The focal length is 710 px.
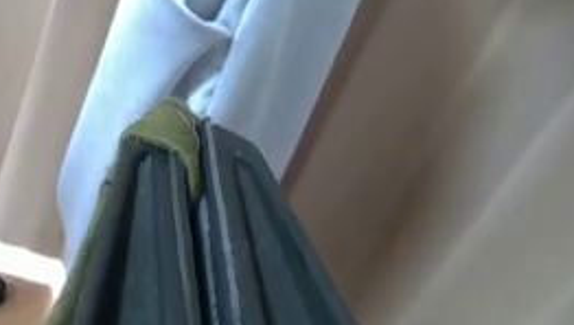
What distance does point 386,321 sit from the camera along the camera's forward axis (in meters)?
0.79

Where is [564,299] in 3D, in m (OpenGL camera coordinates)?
(0.240, -0.122, -0.690)

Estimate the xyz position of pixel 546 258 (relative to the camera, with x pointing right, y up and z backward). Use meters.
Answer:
(0.223, -0.085, -0.684)

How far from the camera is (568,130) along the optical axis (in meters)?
0.64

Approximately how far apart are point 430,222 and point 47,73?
0.50 metres

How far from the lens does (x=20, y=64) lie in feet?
3.09

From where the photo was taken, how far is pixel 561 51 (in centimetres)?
62.2

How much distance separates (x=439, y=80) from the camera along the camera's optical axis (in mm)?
676

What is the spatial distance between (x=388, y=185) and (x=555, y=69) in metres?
0.18

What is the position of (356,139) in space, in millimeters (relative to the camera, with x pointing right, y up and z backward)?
(64, 22, -734)

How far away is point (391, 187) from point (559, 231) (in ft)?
0.49

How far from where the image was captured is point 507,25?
0.63 m

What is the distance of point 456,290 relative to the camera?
0.74m

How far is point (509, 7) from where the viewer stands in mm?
628

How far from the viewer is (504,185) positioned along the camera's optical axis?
68.0cm
